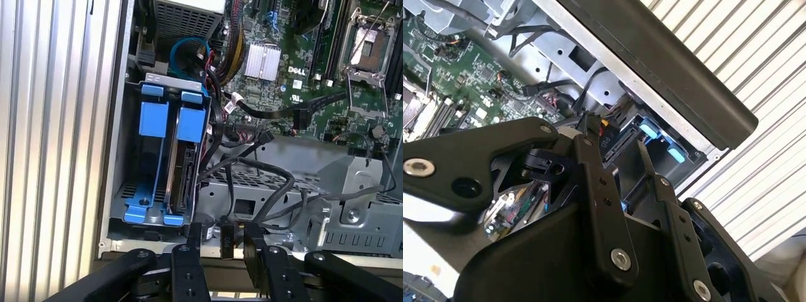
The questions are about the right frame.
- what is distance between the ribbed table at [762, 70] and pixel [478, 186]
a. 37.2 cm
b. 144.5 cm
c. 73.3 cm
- a
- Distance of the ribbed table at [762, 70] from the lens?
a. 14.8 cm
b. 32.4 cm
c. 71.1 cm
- b
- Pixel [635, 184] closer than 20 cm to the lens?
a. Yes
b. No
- a
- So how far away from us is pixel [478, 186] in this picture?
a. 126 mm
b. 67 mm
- b
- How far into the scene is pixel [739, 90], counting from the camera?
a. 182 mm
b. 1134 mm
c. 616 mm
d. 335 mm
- d
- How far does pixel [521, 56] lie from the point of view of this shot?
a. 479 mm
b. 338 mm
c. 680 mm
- b
